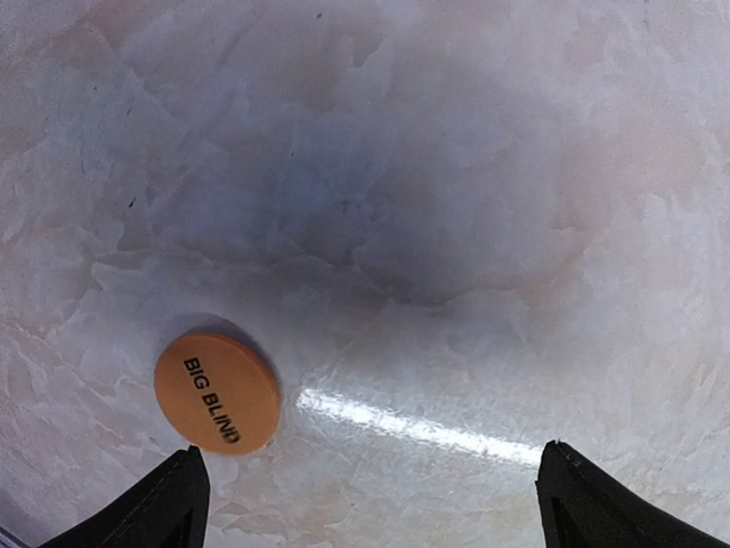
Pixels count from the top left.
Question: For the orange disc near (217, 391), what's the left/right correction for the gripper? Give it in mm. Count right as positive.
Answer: -53

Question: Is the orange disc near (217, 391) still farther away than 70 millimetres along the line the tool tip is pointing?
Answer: no

